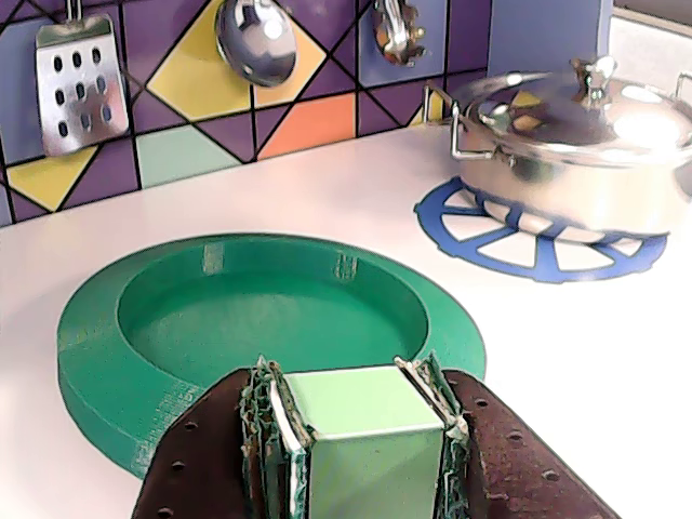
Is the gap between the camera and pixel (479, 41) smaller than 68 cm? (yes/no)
Yes
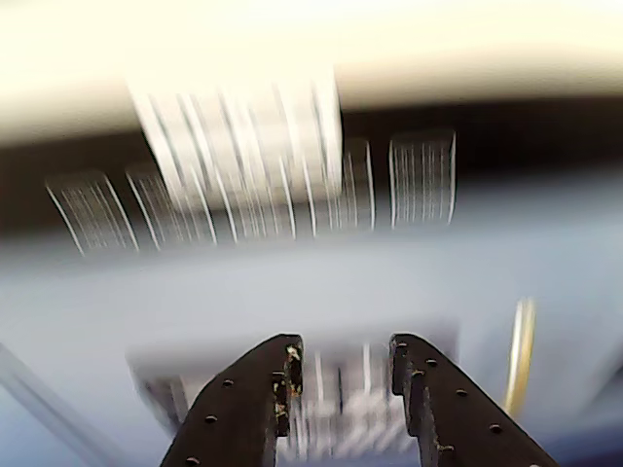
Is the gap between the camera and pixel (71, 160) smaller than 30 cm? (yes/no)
Yes
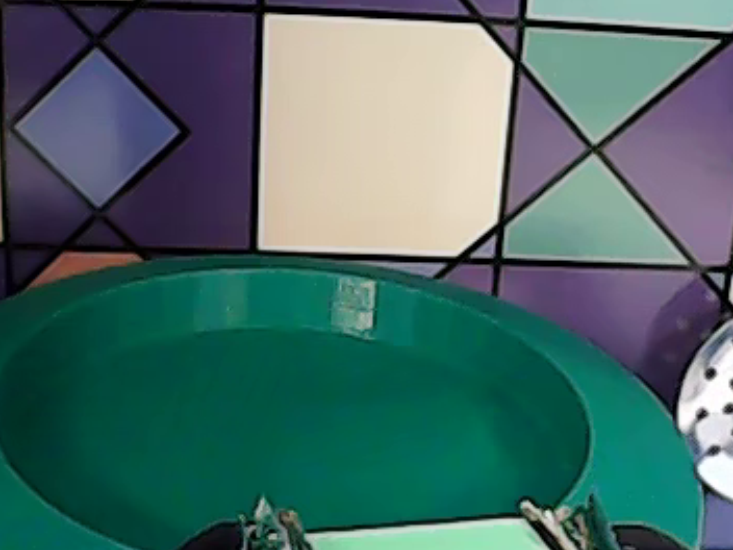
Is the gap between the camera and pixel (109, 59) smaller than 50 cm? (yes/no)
Yes
